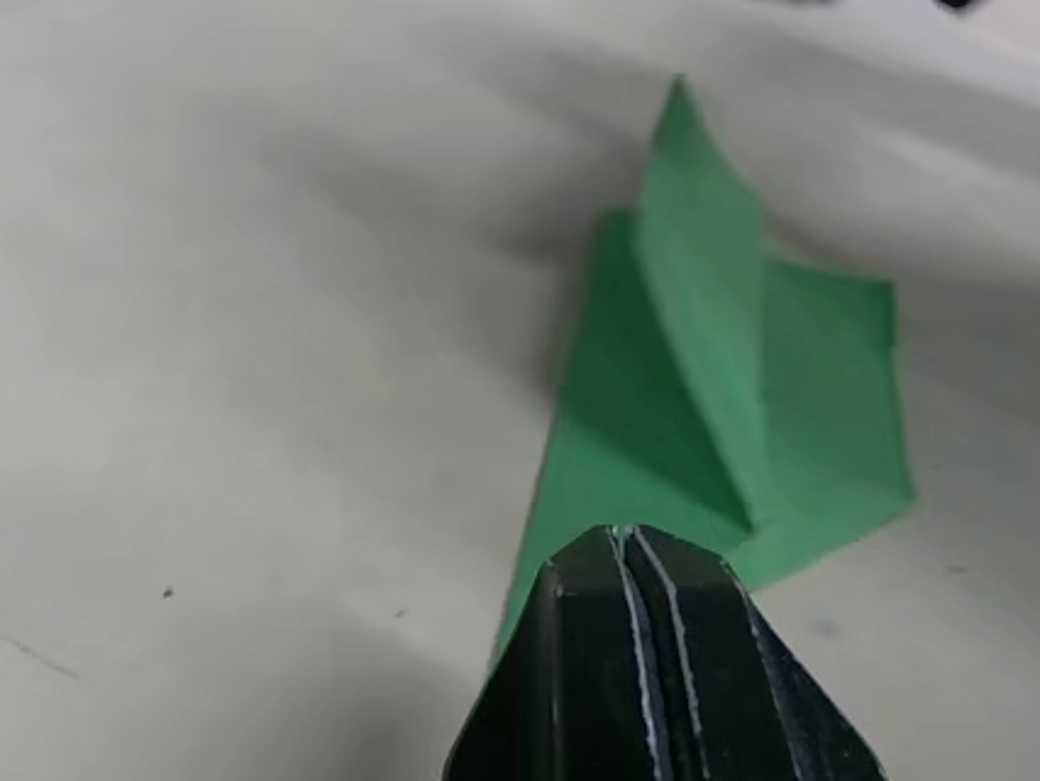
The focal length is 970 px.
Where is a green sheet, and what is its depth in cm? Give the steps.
Position in the image: (728, 406)
Opposite edges: (573, 354), (900, 433)
Apparent size = √((900 - 573)² + (433 - 354)²) = 336 px
Actual size ≈ 7.2 cm
Depth = focal length × actual size / apparent size = 970 × 7.2 / 336 = 20.8 cm
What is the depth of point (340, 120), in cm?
23.7
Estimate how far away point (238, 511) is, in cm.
15.0
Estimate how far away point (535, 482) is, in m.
0.169
